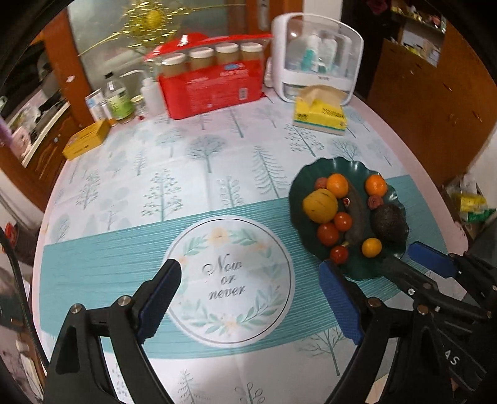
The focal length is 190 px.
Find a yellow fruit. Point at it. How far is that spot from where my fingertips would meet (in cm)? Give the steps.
Where the fingertips would meet: pixel (247, 260), depth: about 13.1 cm
Yellow fruit: pixel (320, 205), depth: about 26.1 cm
Ahead = object depth - fingertip depth = 26.1 - 13.1 = 13.0 cm
Right of the fingertips: about 10.4 cm
Down from the fingertips: about -4.2 cm
Distance = sqrt(ahead^2 + right^2 + down^2) = sqrt(13.0^2 + 10.4^2 + (-4.2)^2) = 17.2 cm
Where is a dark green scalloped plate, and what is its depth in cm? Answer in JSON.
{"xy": [359, 268], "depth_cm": 24.3}
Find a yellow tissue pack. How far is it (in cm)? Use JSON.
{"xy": [318, 108], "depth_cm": 39.0}
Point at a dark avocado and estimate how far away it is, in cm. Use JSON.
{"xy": [389, 225], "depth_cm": 24.2}
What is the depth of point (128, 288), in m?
0.247
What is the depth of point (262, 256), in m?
0.277
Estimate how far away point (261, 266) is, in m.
0.268
